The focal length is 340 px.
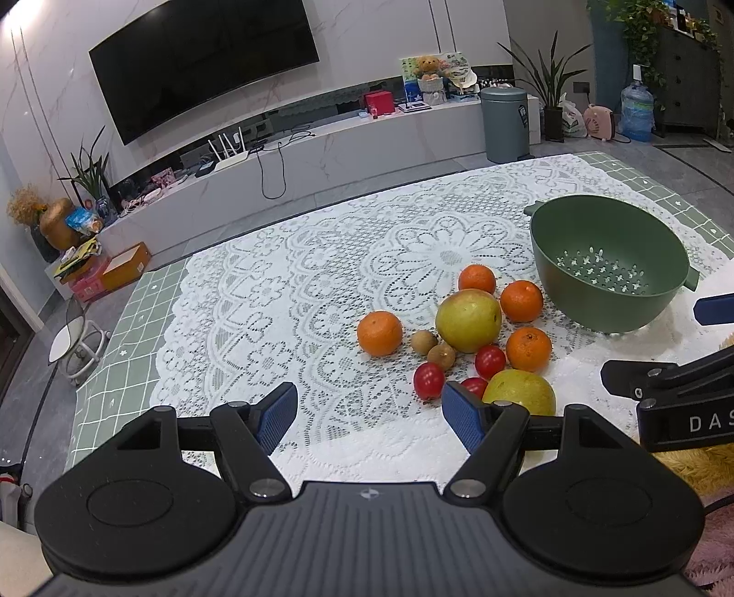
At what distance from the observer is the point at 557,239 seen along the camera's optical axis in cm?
38.6

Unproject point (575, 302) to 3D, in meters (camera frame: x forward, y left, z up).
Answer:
(0.287, -0.199, 0.004)

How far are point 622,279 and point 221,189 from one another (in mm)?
1803

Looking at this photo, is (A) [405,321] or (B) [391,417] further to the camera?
(A) [405,321]

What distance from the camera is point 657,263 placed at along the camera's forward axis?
30.6 centimetres

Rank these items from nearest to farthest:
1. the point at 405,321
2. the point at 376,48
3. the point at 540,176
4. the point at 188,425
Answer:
1. the point at 188,425
2. the point at 405,321
3. the point at 540,176
4. the point at 376,48

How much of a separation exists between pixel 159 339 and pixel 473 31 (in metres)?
2.186

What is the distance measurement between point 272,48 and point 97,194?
54.30 inches

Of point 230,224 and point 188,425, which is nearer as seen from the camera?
point 188,425

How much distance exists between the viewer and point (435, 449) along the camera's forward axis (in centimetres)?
27.3

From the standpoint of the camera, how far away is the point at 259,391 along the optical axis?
1.181ft

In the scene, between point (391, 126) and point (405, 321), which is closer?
point (405, 321)

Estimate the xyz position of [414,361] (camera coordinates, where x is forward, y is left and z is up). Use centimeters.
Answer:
(34.6, -4.7, -5.6)

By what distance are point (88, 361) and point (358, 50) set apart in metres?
2.053

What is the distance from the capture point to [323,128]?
1.677 metres

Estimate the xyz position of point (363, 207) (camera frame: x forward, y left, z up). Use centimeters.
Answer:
(62.1, 0.9, 18.5)

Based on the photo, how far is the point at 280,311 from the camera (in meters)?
0.449

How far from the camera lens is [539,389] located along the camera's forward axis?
0.230m

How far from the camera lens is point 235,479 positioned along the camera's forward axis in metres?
0.062

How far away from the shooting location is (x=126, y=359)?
0.445 m

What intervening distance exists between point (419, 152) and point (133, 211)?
5.537 feet

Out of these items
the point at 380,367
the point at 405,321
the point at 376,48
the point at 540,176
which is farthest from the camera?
the point at 376,48

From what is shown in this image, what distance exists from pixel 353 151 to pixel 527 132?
0.935m
